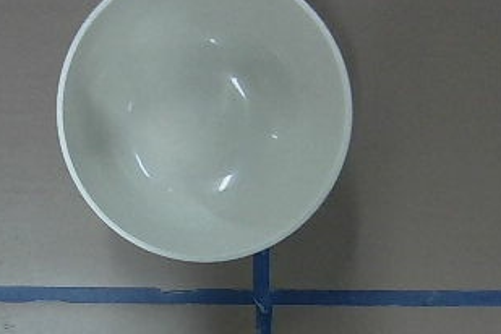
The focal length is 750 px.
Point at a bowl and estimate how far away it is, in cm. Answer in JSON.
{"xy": [205, 94], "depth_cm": 45.4}
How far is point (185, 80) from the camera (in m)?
0.45
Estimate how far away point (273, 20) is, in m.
0.40
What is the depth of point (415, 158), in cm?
45.6
